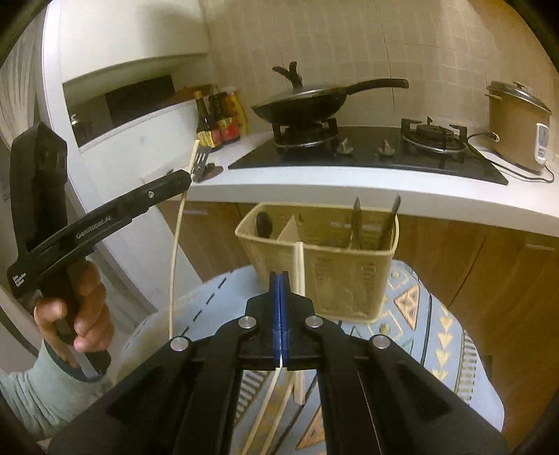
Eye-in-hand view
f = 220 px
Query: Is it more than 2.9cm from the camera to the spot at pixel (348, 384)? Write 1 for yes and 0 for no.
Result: 1
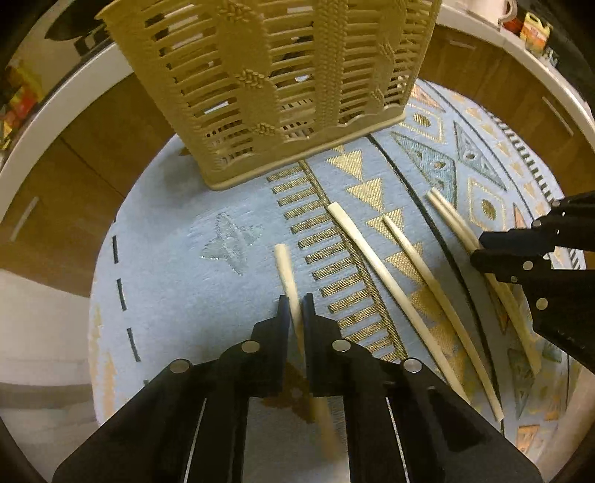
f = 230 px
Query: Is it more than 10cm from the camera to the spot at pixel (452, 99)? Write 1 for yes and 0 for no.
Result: 1
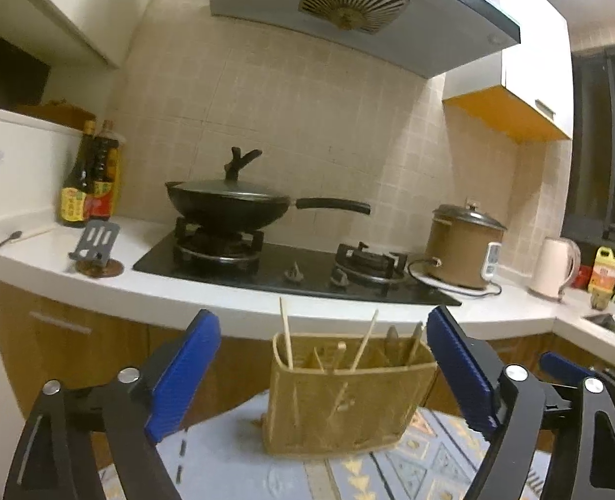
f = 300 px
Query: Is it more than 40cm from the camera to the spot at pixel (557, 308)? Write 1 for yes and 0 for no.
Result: 1
